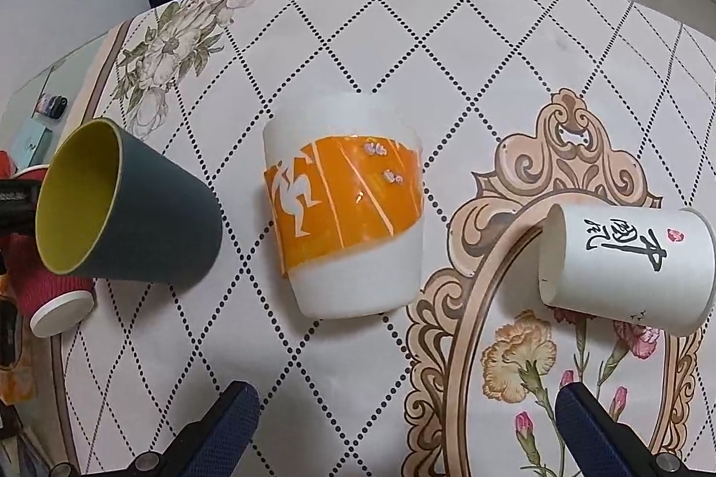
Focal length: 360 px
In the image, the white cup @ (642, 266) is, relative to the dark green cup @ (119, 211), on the right.
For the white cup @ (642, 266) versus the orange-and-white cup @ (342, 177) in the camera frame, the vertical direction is down.
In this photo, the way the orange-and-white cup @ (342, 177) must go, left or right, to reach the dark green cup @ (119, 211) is left.
